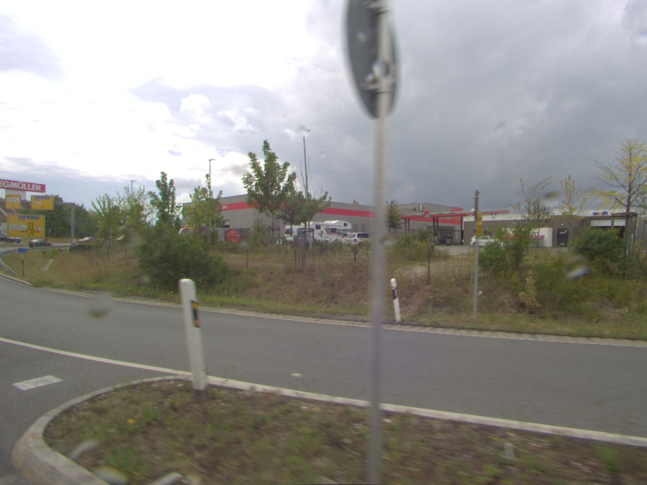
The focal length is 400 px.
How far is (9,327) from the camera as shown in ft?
28.6

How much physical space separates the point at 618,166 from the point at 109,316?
17.5m

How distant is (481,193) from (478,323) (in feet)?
10.1

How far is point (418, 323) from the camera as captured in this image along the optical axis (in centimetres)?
957

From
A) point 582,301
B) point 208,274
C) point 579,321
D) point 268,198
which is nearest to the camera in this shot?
point 579,321

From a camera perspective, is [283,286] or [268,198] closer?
[283,286]

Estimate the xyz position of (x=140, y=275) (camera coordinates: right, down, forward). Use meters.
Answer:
(-10.16, 1.78, 22.38)

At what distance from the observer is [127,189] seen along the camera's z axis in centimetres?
2842

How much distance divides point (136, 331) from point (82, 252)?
32848 mm

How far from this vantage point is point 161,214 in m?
33.6

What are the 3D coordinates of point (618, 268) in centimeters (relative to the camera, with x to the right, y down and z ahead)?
(905, 77, 1187)

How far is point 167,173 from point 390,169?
35012mm

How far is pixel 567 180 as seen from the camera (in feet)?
77.1

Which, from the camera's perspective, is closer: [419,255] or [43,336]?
[43,336]

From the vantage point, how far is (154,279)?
18.6 meters

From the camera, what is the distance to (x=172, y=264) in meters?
18.1

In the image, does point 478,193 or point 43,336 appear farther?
point 478,193

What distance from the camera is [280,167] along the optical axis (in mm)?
23284

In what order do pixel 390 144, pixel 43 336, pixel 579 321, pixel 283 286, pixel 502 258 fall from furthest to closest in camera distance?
pixel 283 286, pixel 502 258, pixel 579 321, pixel 43 336, pixel 390 144

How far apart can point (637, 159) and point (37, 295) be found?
22.1 m

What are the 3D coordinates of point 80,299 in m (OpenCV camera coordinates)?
(-8.72, 1.99, 14.55)

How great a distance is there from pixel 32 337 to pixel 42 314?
12.0 feet

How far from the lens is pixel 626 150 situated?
13519 mm
